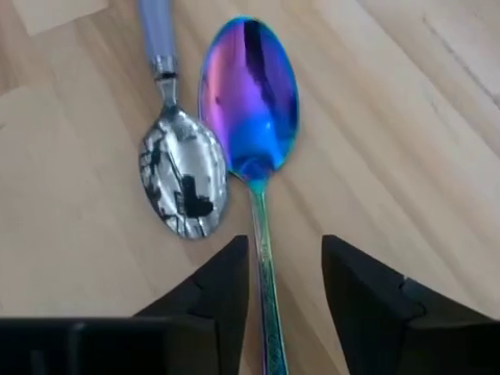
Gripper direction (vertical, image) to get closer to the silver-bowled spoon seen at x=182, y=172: up.
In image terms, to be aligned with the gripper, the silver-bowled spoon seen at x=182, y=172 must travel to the right.
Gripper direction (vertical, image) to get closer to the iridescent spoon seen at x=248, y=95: up.
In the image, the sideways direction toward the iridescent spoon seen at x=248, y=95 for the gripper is left.
